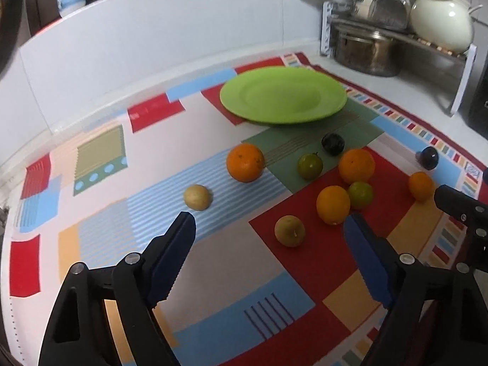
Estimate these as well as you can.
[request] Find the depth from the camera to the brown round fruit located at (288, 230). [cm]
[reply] 16.9 cm
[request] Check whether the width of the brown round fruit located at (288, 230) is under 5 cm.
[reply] yes
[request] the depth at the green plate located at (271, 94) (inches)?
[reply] 14.7 in
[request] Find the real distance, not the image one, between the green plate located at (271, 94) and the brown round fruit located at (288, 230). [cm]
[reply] 26.7 cm
